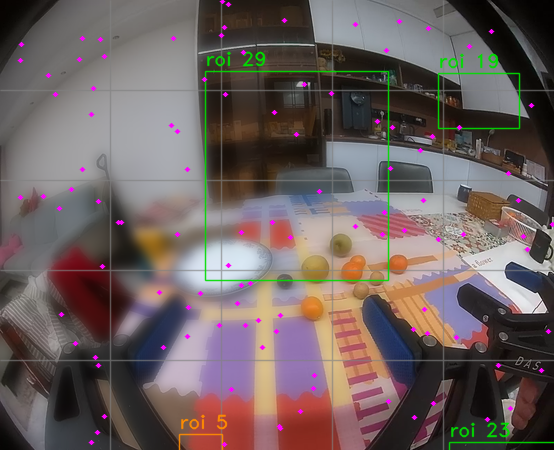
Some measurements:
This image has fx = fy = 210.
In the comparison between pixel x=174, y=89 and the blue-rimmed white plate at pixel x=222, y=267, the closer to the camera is the blue-rimmed white plate at pixel x=222, y=267.
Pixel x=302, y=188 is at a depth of 94 cm.
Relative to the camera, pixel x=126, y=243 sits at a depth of 175 cm.
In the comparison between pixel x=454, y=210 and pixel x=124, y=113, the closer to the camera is pixel x=454, y=210.
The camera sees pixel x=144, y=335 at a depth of 7 cm.
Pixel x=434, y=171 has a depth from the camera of 135 cm.
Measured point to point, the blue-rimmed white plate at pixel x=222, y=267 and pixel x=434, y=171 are 181 cm apart.
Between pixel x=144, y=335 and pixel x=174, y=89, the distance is 200 cm.
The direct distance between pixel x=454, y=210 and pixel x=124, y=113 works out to 253 cm.
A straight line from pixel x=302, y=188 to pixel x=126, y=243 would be 182 cm long.
